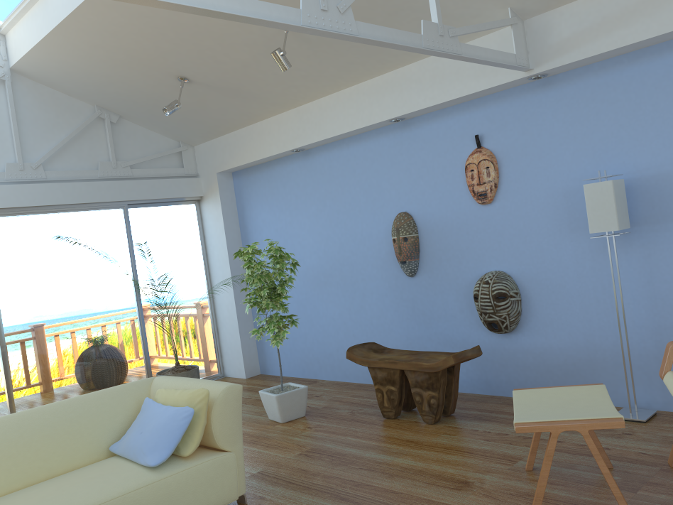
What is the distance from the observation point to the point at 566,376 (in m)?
4.34

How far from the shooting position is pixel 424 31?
3288 millimetres

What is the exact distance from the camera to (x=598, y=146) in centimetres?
401

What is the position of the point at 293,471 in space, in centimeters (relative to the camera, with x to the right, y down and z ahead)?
(-25, 130, 373)

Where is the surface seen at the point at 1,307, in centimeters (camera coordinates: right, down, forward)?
(-289, 48, 540)

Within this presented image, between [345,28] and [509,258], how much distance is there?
2322 millimetres

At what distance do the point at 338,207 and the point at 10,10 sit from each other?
3232 mm

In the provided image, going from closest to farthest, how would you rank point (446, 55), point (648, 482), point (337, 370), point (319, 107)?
point (648, 482) → point (446, 55) → point (319, 107) → point (337, 370)

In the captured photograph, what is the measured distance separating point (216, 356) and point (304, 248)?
5.85 feet

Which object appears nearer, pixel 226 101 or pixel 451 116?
pixel 451 116

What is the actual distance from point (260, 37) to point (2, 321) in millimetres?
3271

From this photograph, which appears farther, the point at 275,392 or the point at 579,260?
the point at 275,392

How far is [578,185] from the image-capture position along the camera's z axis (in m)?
4.13

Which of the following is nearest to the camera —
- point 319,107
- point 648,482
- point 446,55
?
point 648,482

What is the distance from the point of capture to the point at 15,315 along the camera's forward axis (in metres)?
5.47

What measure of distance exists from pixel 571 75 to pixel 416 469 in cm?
264

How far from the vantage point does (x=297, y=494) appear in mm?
3383

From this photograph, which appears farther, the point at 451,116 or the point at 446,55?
the point at 451,116

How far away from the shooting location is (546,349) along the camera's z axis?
174 inches

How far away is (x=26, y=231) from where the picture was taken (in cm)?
559

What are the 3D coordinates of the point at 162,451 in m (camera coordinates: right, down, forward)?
(-0.84, 0.97, 3.05)

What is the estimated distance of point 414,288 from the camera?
17.0ft

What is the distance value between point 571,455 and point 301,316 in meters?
3.28
